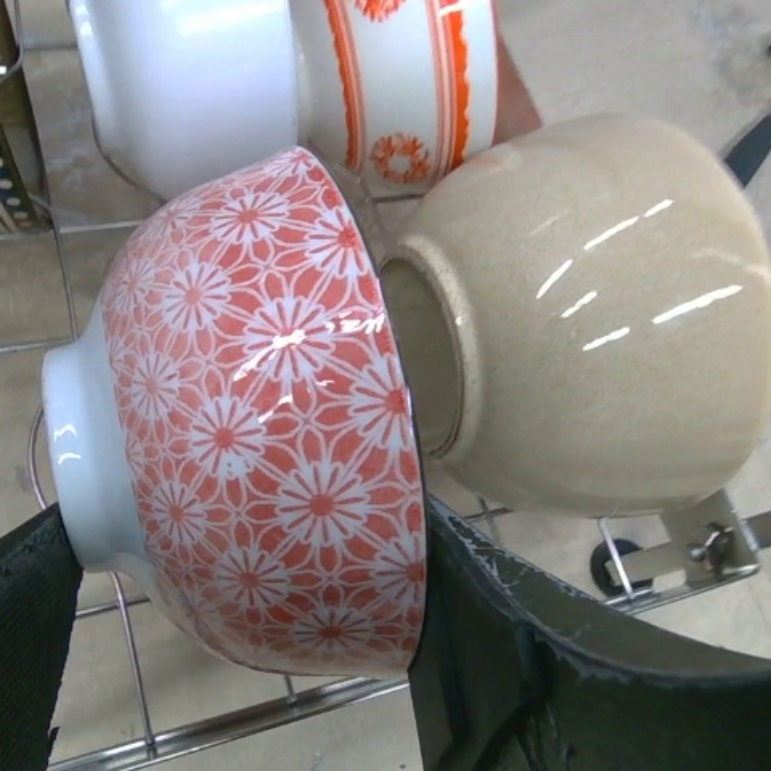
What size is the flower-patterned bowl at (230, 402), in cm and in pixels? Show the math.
Actual size ≈ 8.5 cm
Edges: (186, 193), (275, 670)
Size in the image = √((275 - 186)² + (670 - 193)²) = 485 px
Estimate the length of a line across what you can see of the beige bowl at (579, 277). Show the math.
Actual size ≈ 10.1 cm
Edges: (541, 129), (636, 513)
Size in the image = √((636 - 541)² + (513 - 129)²) = 396 px
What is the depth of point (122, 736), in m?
0.22
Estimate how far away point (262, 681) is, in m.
0.23
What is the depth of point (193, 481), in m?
0.10
